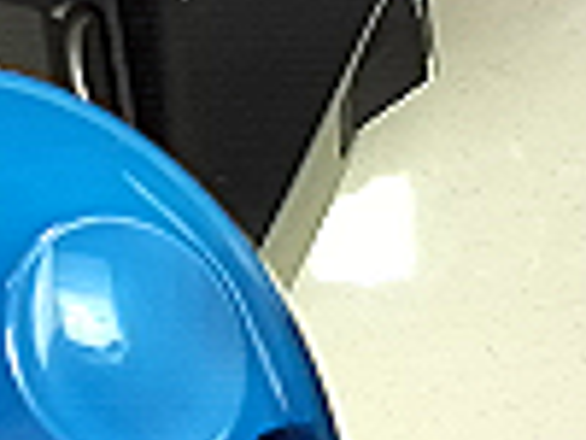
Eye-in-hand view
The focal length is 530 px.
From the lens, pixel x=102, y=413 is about 185 mm away.
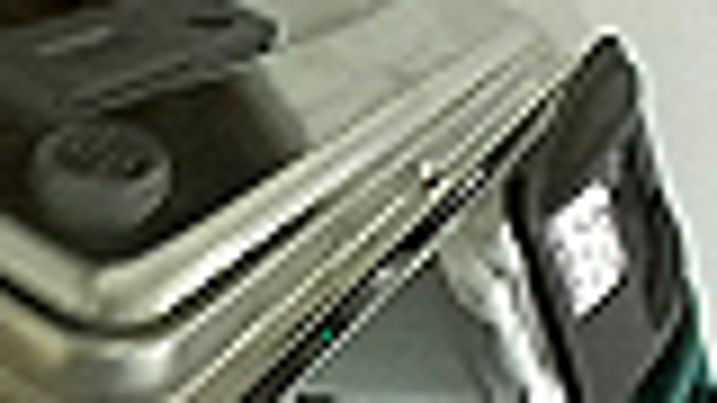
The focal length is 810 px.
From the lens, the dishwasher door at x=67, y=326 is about 272 mm away.
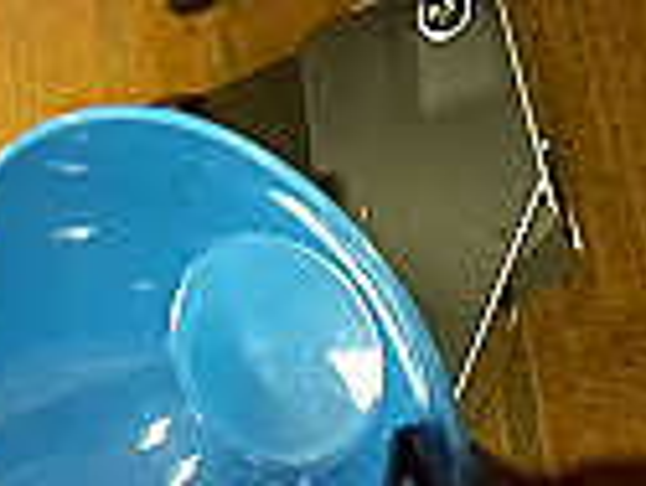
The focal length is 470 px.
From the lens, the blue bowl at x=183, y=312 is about 199 mm away.
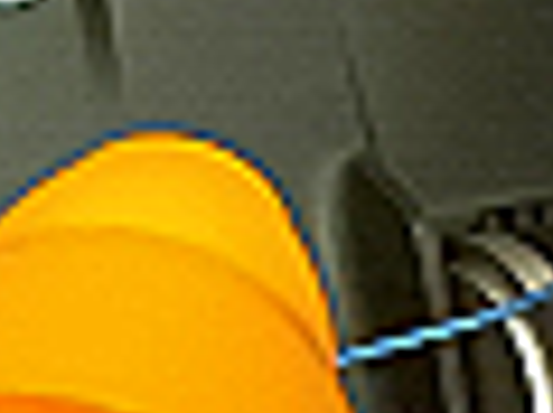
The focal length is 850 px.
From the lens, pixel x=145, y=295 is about 105 mm away.
